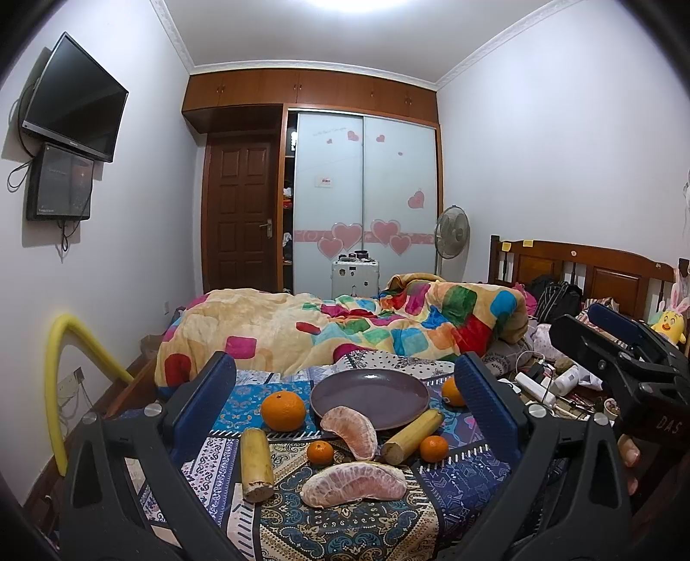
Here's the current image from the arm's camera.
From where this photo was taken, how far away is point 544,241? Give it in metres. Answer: 1.25
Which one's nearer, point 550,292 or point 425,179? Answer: point 550,292
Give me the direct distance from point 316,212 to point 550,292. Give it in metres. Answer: 1.87
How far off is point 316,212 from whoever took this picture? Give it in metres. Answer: 2.24
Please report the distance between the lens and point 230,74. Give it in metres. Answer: 1.78
